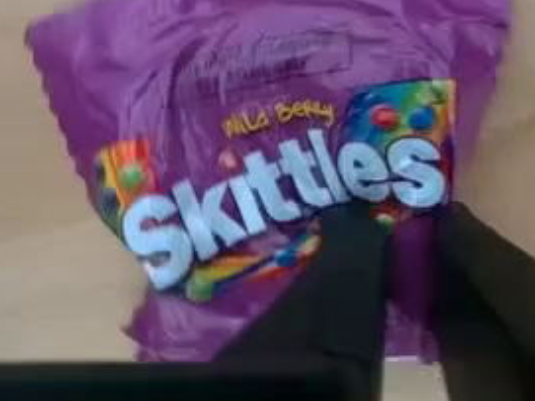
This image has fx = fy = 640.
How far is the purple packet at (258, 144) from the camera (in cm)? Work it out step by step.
Actual size ≈ 6.4 cm
Endpoints: (69, 146), (473, 142)
Apparent size = √((473 - 69)² + (146 - 142)²) = 404 px
Depth = focal length · actual size / apparent size = 640 · 6.4 / 404 = 10.1 cm
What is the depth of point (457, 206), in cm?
10.1
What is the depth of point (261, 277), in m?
0.10
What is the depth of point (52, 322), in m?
0.12
